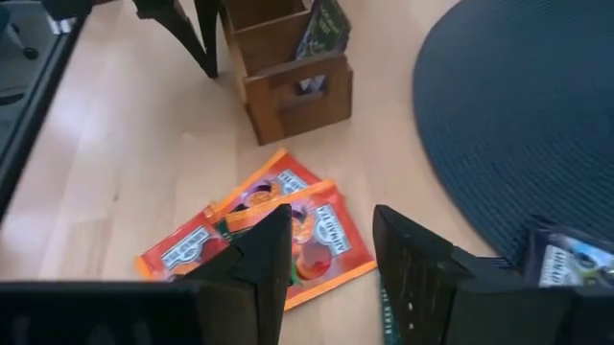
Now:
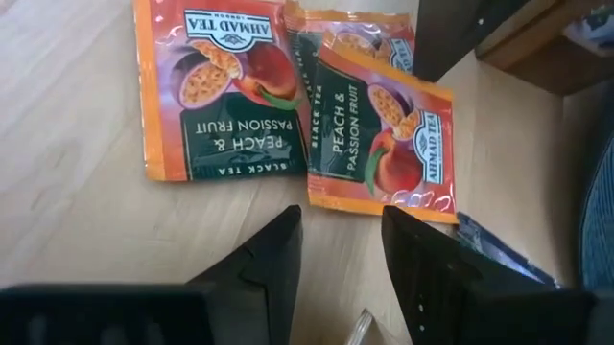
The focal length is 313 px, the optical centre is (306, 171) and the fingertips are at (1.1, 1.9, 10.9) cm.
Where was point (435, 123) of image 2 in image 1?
[327, 211]
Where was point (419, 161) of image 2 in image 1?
[325, 245]
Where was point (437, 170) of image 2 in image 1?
[342, 241]
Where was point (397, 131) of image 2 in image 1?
[300, 237]
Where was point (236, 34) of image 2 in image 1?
[190, 249]
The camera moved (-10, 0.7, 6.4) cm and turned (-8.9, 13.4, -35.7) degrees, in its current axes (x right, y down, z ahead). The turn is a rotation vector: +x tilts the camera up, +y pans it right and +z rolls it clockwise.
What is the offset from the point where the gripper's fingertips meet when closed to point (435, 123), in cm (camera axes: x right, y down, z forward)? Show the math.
Match in image 1: (327, 211)
Lens distortion: small
Corrected for the turn = (327, 211) rotated by (8.9, -13.4, 35.7) degrees = (245, 148)
Disparity in x = 245 - 435 = -190 px
Pixels from centre = 245 - 306 = -61 px
Depth = (focal length * move right - pixels from centre * move ahead) / disparity = (313 * (-10) - (-61) * 6.4) / (-190) = (-3130 - (-390.4)) / (-190) = -2739.6 / (-190) = 14.4 cm
Right of the camera = (x - centre x) * depth / focal length = (435 - 306) * 14.4 / 313 = 5.9 cm
Down from the camera = (y - centre y) * depth / focal length = (123 - 171) * 14.4 / 313 = -2.2 cm
Offset = (right, down, depth) - fingertips = (5.9, -2.2, 14.4) - (1.1, 1.9, 10.9) = (4.8, -4.1, 3.5) cm
Would closing now pinch that exact spot? no
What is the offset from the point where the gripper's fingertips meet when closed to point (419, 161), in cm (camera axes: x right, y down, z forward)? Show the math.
Match in image 1: (325, 245)
Lens distortion: small
Corrected for the turn = (325, 245) rotated by (8.9, -13.4, 35.7) degrees = (224, 174)
Disparity in x = 224 - 419 = -195 px
Pixels from centre = 224 - 306 = -82 px
Depth = (focal length * move right - pixels from centre * move ahead) / disparity = (313 * (-10) - (-82) * 6.4) / (-195) = (-3130 - (-524.8)) / (-195) = -2605.2 / (-195) = 13.4 cm
Right of the camera = (x - centre x) * depth / focal length = (419 - 306) * 13.4 / 313 = 4.8 cm
Down from the camera = (y - centre y) * depth / focal length = (161 - 171) * 13.4 / 313 = -0.4 cm
Offset = (right, down, depth) - fingertips = (4.8, -0.4, 13.4) - (1.1, 1.9, 10.9) = (3.7, -2.3, 2.5) cm
Would closing now pinch that exact spot? no
